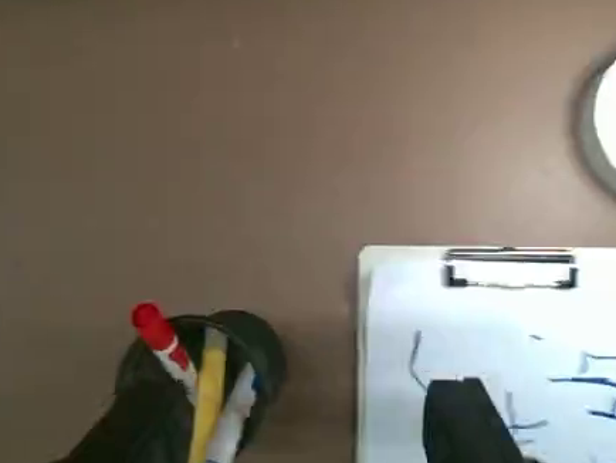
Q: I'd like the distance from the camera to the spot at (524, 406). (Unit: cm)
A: 38.7 centimeters
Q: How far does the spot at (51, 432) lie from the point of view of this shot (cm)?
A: 43.3 centimeters
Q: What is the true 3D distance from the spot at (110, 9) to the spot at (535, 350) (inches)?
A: 16.8 inches
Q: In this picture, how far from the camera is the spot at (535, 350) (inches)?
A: 15.3 inches
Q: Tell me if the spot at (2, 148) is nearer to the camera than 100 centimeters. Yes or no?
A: yes
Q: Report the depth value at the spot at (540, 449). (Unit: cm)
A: 38.4 centimeters
